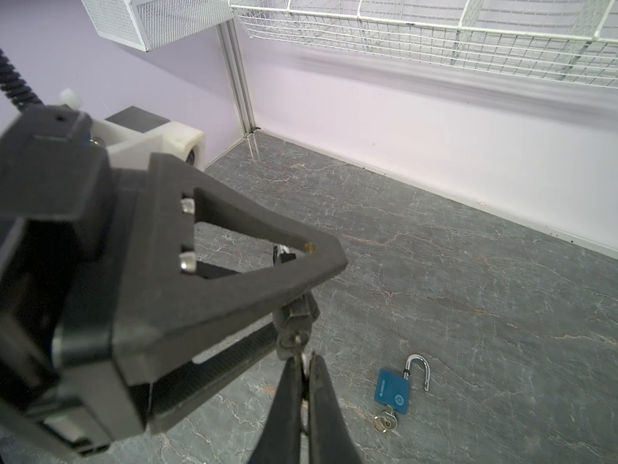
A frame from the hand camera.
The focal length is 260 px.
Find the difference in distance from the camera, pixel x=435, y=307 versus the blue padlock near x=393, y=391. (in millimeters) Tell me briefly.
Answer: Pixel x=435, y=307 is 76mm farther back.
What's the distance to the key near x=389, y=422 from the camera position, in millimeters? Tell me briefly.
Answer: Roughly 319mm.
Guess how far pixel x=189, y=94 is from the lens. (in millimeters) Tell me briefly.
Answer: Roughly 613mm.
